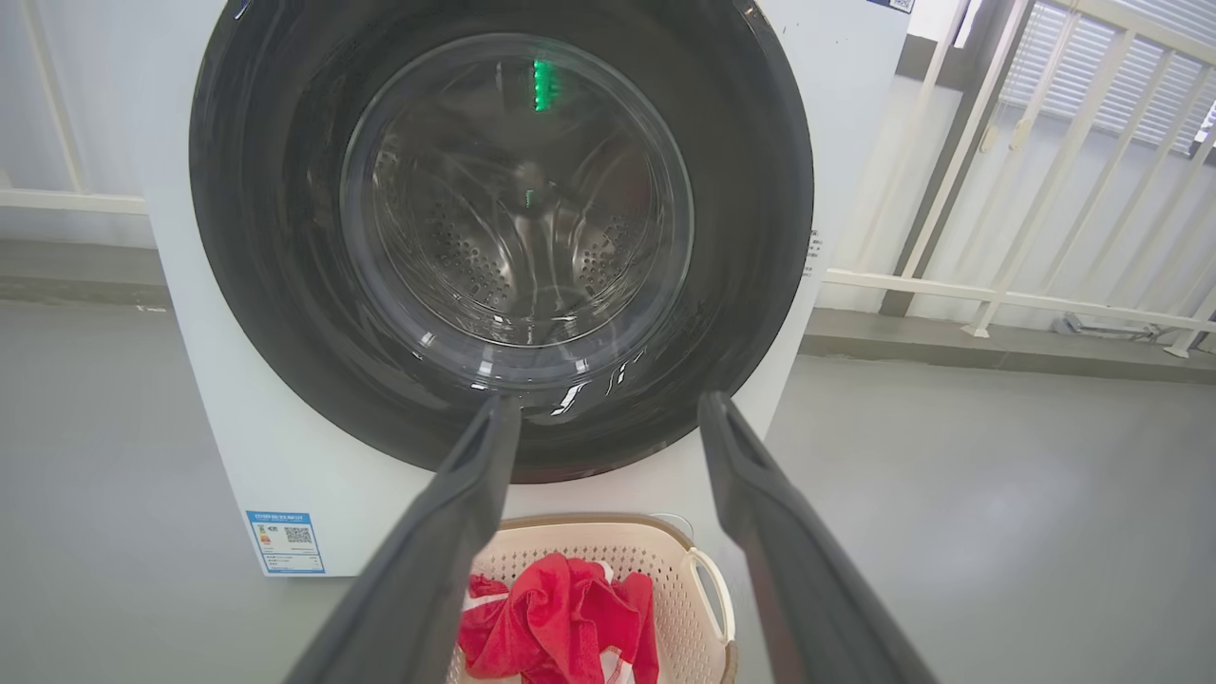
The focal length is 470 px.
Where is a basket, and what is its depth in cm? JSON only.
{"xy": [635, 542], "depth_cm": 53.3}
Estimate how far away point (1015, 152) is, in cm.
129.0
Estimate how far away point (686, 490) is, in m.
0.536
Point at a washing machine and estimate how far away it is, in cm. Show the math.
Location: (496, 196)
Endpoints: (173, 298), (813, 298)
Size in the image = 813 − 173 = 640 px
Physical size ≈ 55.6 cm
Distance = focal length × physical size / size in the image = 470 × 55.6 / 640 = 40.8 cm
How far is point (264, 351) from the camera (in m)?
0.366
